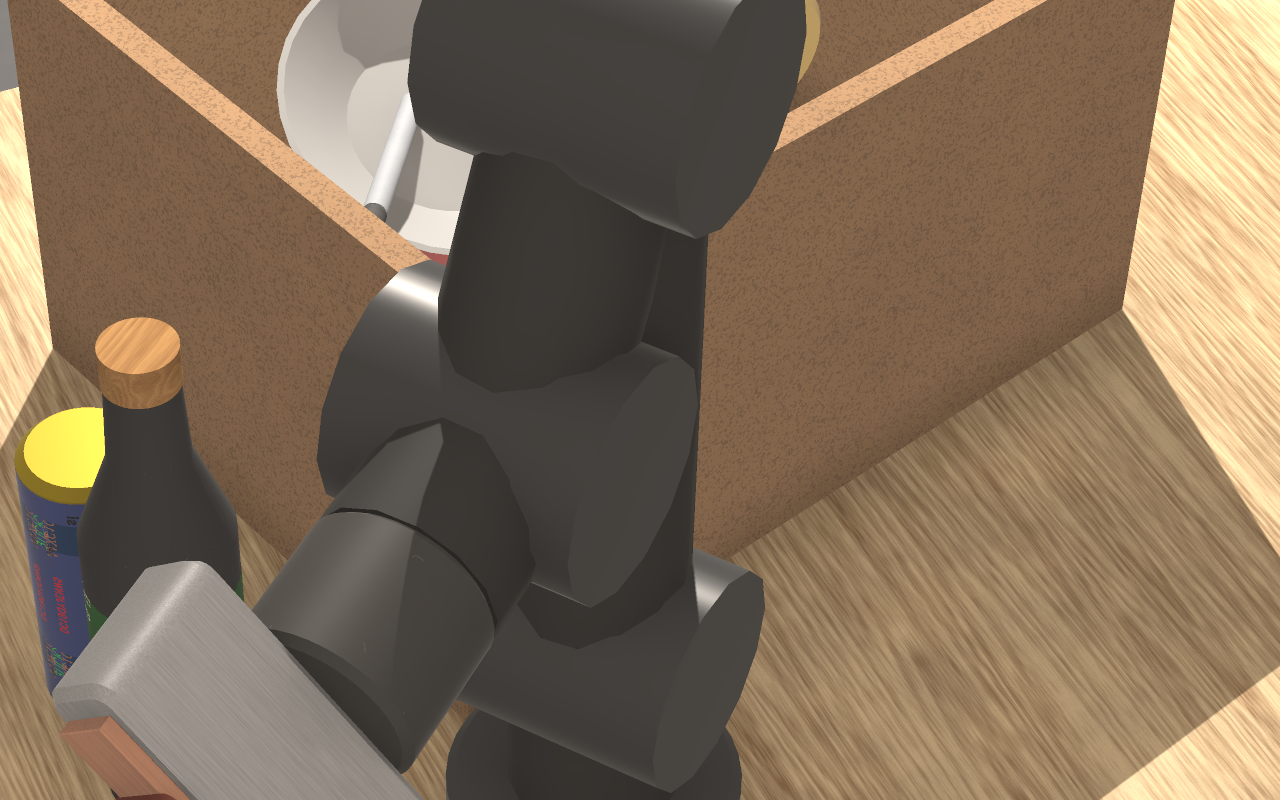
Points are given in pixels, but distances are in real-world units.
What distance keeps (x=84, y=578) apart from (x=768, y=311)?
0.981 feet

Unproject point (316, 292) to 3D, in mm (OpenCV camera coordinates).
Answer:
(-126, -42, 1262)

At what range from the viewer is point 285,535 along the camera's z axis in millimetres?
1389

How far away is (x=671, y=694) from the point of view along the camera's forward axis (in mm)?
1167

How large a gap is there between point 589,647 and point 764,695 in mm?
191

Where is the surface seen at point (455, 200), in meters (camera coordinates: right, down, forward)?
(-0.079, -0.086, 1.394)

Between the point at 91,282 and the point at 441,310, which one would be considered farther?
the point at 91,282

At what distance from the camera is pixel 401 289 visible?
3.527ft

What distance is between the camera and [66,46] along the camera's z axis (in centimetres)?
133.5

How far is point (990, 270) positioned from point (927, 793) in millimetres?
248

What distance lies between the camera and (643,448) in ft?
3.508

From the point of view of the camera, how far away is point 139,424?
116.0cm

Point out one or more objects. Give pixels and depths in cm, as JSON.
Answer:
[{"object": "pen", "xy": [392, 160], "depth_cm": 135.7}]

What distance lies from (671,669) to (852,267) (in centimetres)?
25.1

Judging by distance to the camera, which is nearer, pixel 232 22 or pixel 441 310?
pixel 441 310

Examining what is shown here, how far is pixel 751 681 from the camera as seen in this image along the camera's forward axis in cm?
135.5

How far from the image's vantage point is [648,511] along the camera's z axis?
3.596 ft
